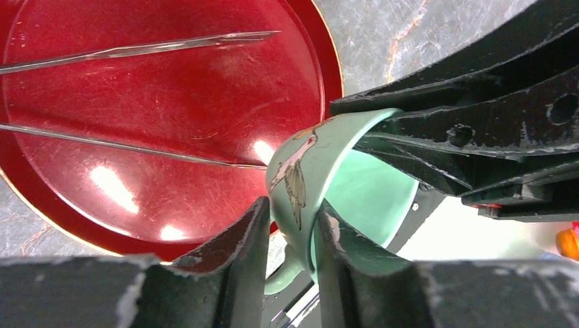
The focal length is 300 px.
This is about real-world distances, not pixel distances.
Query: What's the straight distance from point <42, 85> over to point <415, 290>? No need to be exact. Answer in a sentence.
Result: As the crow flies, point <42, 85> to point <415, 290> is 12 inches.
Query: which of point <415, 290> and point <113, 239> does the camera see from farther away
Answer in a sentence.
Result: Of point <415, 290> and point <113, 239>, the more distant from the viewpoint is point <113, 239>.
Query: point <293, 273> vs point <147, 108>, which is further away
Answer in a sentence.
Result: Of point <293, 273> and point <147, 108>, the more remote from the camera is point <147, 108>.
Query: Is point <78, 62> less than 20 inches from the camera? Return a boolean.
Result: true
Query: In this picture, how far from the camera is point <179, 221>? No need to be exact. Answer in a sentence.
Result: The depth of point <179, 221> is 11 inches.
Query: How far would I have to move to get from point <78, 62> to point <113, 239> in a straight line? No need to be exact. Answer in a sentence.
Result: Measured point to point, point <78, 62> and point <113, 239> are 6 inches apart.
Query: Can you estimate how far point <147, 108> is from point <179, 221>? No need to be exact. Answer in a sentence.
Result: Between point <179, 221> and point <147, 108>, the distance is 4 inches.
Query: How far into the scene is point <42, 85>, counting from the camera? No need to be exact. Answer in a sentence.
Result: The z-distance from the camera to point <42, 85> is 9 inches.
